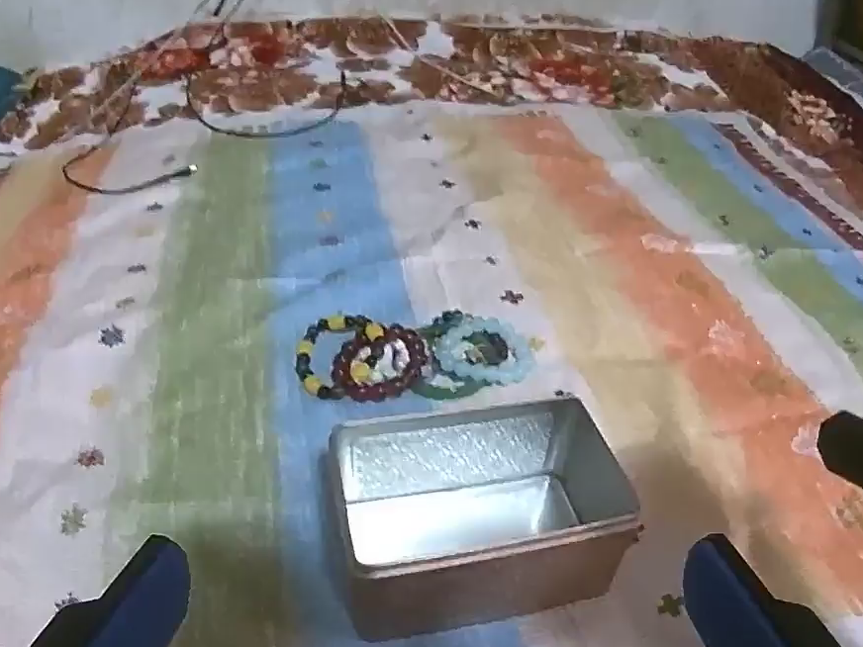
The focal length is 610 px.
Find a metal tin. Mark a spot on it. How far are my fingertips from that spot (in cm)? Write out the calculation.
Where the fingertips would meet: pixel (435, 532), depth ≈ 13.1 cm
Metal tin: pixel (506, 508), depth ≈ 35.3 cm
Ahead = object depth - fingertip depth = 35.3 - 13.1 = 22.2 cm
Right of the fingertips ≈ 4.1 cm
Down from the fingertips ≈ 4.5 cm
Straight-line distance = sqrt(ahead^2 + right^2 + down^2) = sqrt(22.2^2 + 4.1^2 + 4.5^2) = 23.0 cm
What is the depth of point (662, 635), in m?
0.28
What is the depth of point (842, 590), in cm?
30.6
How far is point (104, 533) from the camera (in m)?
0.31
